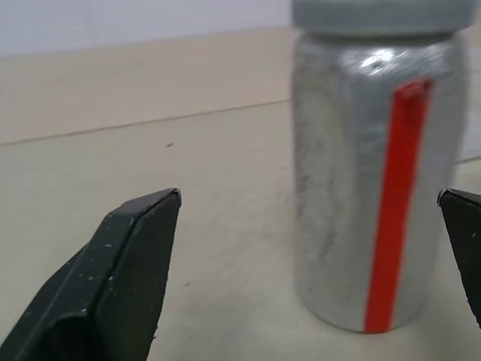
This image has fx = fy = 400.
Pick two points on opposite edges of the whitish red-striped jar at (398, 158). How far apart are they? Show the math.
Real size ≈ 4.8 cm
Edges: (295, 157), (455, 159)
Size in the image = √((455 − 295)² + (159 − 157)²) = 160 px
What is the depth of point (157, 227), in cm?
8.5
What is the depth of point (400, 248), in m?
0.120
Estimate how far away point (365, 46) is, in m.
0.094
